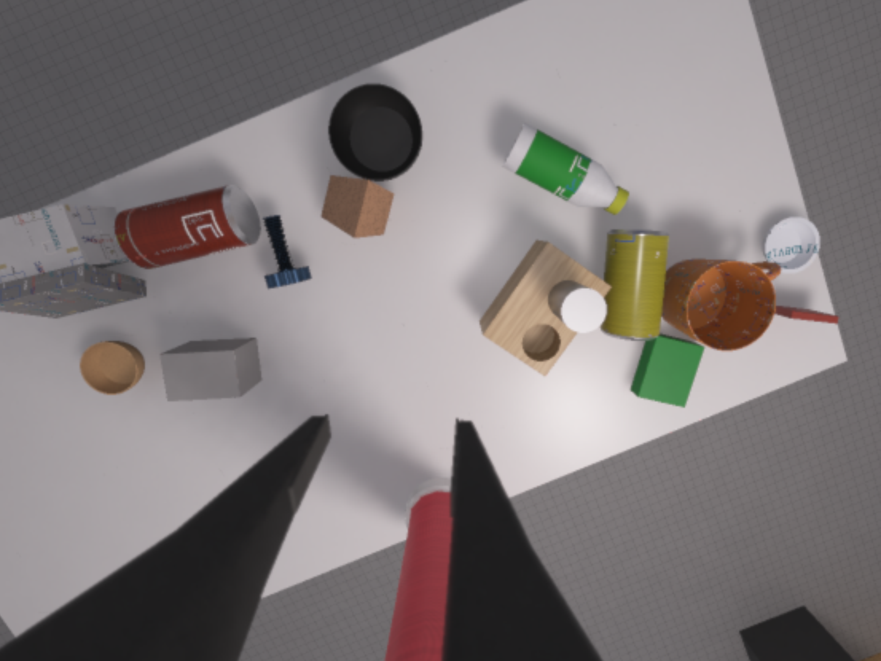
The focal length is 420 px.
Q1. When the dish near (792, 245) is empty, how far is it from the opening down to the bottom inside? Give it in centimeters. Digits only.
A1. 1.5

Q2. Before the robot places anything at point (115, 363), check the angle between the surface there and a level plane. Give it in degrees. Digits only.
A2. 0

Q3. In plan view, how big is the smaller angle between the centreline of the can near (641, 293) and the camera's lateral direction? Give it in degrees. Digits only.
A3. 89

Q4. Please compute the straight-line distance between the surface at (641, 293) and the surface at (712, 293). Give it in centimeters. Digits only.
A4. 13.6

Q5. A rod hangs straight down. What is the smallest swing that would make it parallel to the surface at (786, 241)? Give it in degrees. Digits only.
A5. 90

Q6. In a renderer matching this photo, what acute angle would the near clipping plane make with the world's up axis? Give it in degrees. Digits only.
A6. 76

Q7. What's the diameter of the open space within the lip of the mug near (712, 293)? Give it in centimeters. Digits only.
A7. 9.6

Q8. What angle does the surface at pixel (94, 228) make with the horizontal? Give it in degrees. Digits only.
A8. 90

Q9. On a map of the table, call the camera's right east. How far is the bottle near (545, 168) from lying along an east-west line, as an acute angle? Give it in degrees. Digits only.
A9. 26

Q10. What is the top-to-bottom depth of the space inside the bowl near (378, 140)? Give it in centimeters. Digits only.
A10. 3.3

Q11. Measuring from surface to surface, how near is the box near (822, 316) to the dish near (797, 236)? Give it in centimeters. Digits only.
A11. 4.2

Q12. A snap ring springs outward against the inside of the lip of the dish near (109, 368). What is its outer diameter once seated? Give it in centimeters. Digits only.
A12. 6.1

